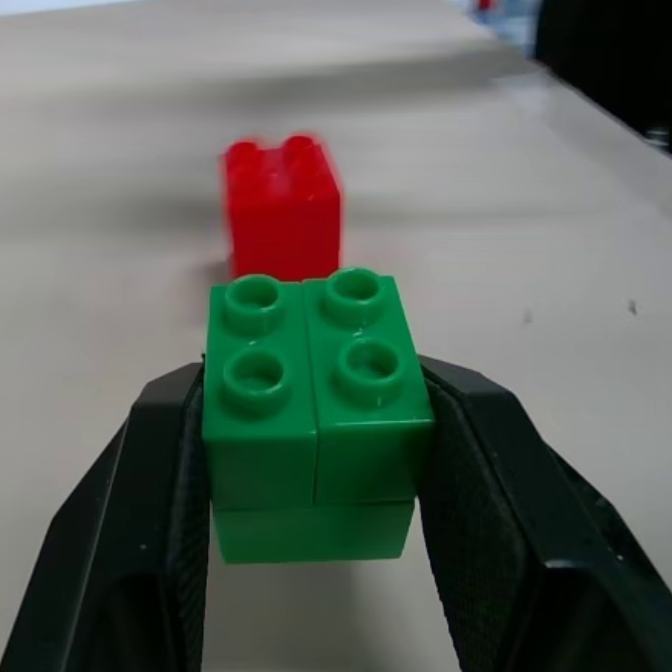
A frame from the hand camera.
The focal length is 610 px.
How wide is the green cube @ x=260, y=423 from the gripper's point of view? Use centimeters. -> 1.5
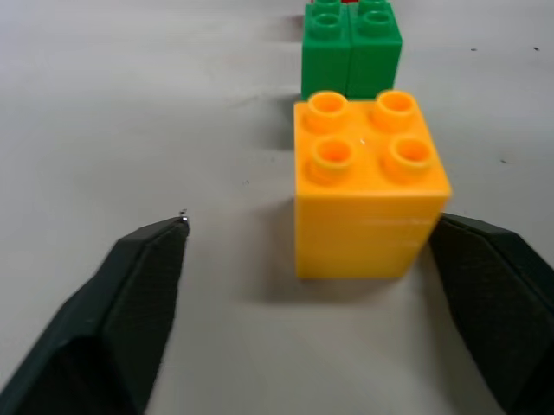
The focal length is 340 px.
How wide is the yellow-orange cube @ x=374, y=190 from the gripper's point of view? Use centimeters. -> 3.0
